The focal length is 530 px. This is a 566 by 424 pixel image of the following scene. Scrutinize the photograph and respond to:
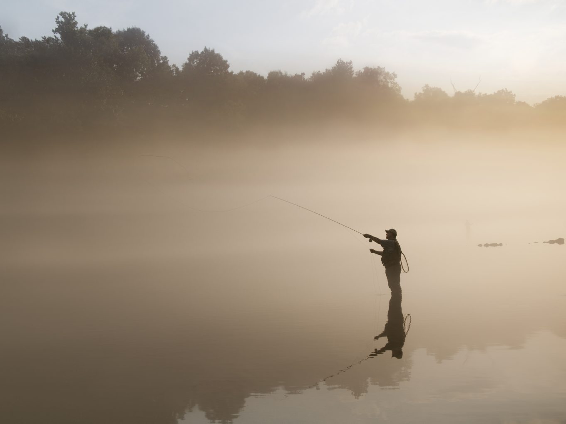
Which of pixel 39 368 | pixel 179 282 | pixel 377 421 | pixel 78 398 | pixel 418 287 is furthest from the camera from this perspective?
pixel 179 282

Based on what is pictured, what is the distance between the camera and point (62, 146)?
205 ft

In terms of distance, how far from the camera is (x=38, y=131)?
197 ft

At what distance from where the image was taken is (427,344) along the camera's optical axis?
10.6 m

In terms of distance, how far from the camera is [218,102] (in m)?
67.8

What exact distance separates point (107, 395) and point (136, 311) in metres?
8.37

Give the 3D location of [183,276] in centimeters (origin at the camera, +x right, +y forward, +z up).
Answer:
(-528, 2784, -342)

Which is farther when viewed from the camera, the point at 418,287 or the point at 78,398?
the point at 418,287

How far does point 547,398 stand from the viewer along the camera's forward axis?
736cm

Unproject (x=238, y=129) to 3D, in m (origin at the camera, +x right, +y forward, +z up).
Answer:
(-5.98, 70.27, 11.08)

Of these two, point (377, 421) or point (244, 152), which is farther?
point (244, 152)

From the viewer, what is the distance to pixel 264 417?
22.8ft

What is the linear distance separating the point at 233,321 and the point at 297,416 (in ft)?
23.7

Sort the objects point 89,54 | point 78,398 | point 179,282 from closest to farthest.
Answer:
point 78,398
point 179,282
point 89,54

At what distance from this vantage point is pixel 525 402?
7.22 meters

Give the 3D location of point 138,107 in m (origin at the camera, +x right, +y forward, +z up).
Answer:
(-18.05, 65.81, 13.10)

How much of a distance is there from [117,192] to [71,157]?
6949 millimetres

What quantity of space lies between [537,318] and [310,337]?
19.4ft

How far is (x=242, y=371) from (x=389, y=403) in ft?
9.41

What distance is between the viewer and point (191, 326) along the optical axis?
13.5 meters

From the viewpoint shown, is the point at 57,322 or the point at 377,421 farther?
the point at 57,322

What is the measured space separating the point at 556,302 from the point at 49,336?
13.9m

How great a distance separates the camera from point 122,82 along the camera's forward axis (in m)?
62.9
